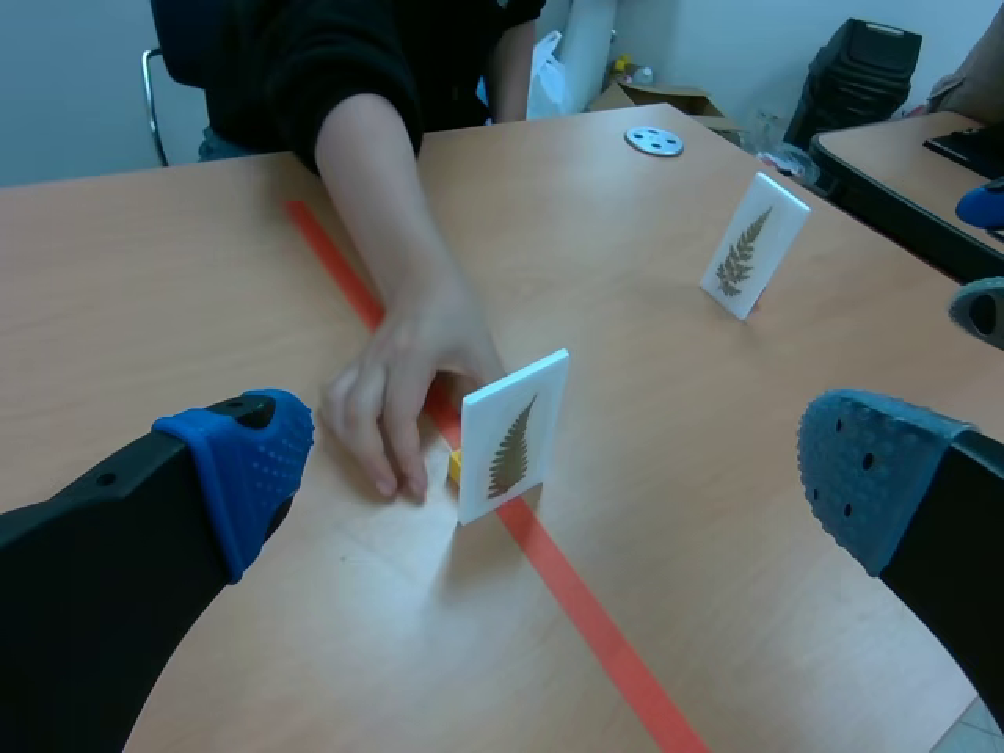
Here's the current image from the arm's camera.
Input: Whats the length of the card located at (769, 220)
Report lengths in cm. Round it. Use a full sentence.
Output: Tip to tip, the card located at (769, 220) measures about 10 cm.
